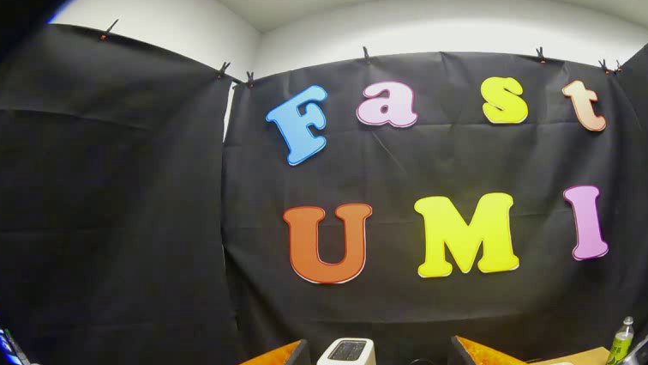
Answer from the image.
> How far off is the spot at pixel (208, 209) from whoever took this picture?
about 95.0 centimeters
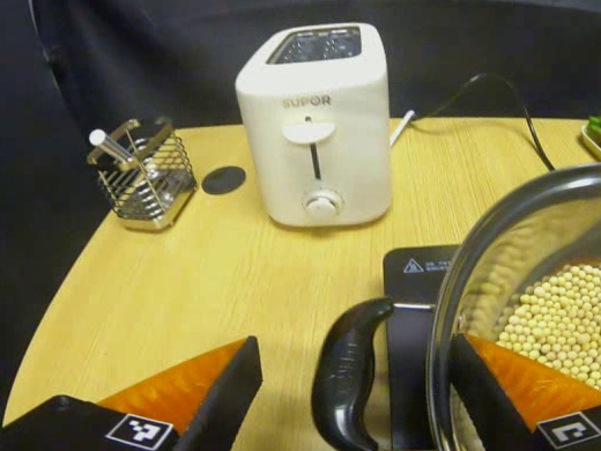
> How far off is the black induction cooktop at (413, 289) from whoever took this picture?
about 21.4 centimeters
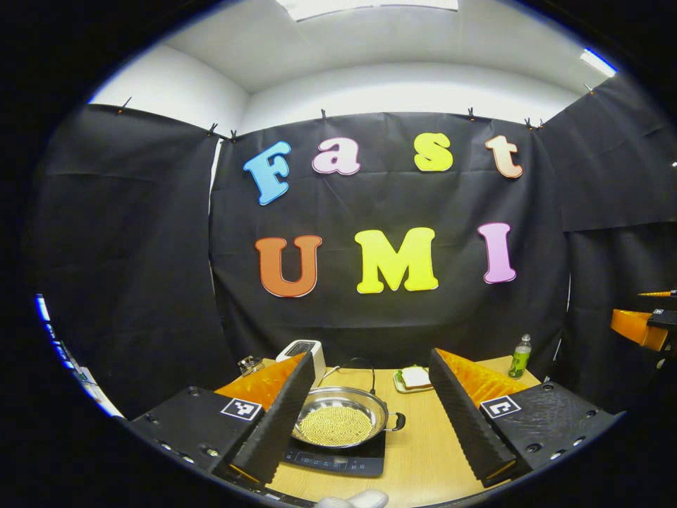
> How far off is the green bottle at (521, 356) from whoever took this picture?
about 45.8 centimeters
